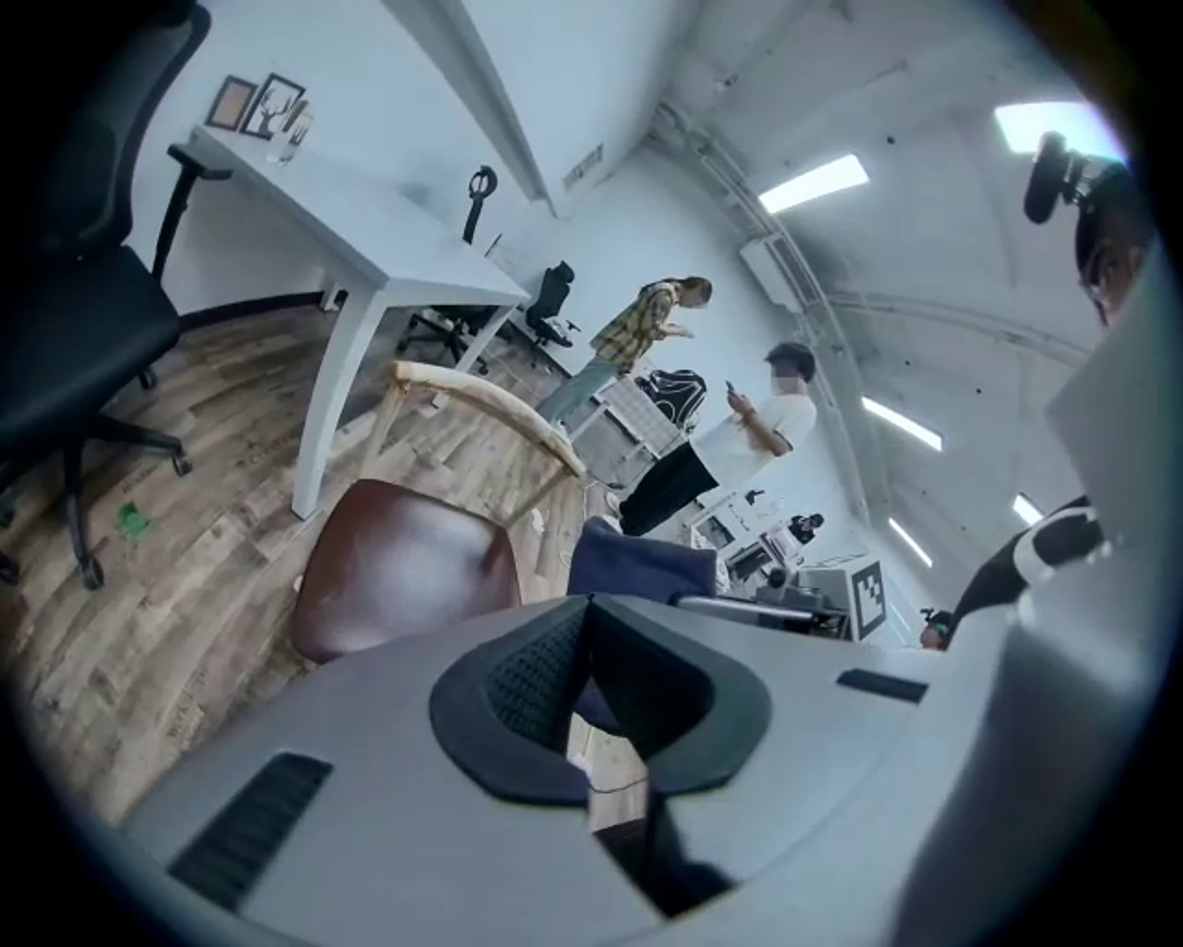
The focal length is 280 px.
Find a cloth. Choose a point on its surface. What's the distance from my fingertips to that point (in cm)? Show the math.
Where the fingertips would meet: pixel (606, 595), depth: about 11.0 cm
Cloth: pixel (679, 474), depth: about 166.4 cm
Forward = object depth - fingertip depth = 166.4 - 11.0 = 155.4 cm
Right of the fingertips: about 55.8 cm
Down from the fingertips: about -0.9 cm
Total distance = sqrt(forward^2 + right^2 + down^2) = sqrt(155.4^2 + 55.8^2 + (-0.9)^2) = 165.1 cm
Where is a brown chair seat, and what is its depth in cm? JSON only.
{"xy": [400, 563], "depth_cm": 39.9}
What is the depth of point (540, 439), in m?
0.52
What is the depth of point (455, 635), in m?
0.07
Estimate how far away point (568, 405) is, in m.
1.92
